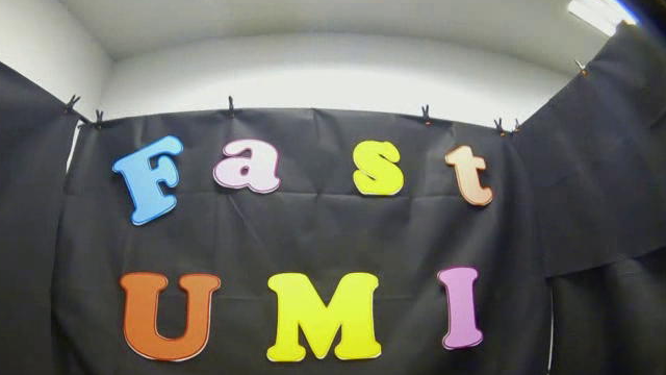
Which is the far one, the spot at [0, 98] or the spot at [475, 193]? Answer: the spot at [475, 193]
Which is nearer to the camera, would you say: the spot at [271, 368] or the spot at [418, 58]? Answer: the spot at [271, 368]
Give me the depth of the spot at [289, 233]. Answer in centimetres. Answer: 97.5 cm
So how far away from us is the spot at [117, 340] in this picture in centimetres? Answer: 68.9 cm
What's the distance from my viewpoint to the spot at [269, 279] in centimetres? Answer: 88.6 cm
